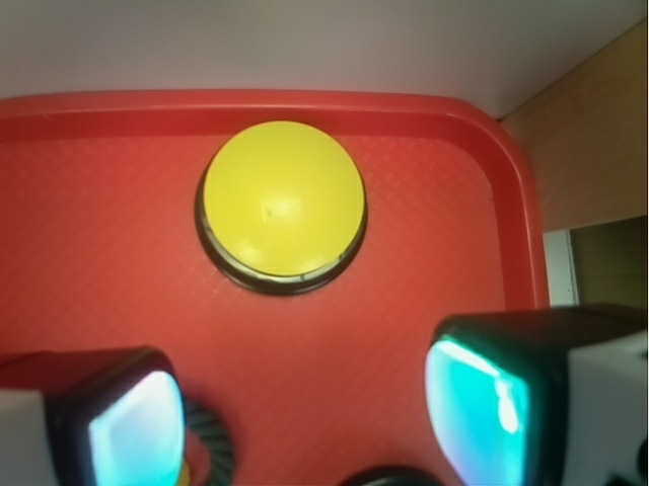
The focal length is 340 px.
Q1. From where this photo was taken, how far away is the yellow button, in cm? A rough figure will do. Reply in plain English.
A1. It's about 14 cm away.

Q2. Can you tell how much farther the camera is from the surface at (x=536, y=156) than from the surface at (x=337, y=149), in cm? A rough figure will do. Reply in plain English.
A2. That's about 3 cm.

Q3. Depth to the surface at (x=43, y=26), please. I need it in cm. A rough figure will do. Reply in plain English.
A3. Approximately 12 cm.

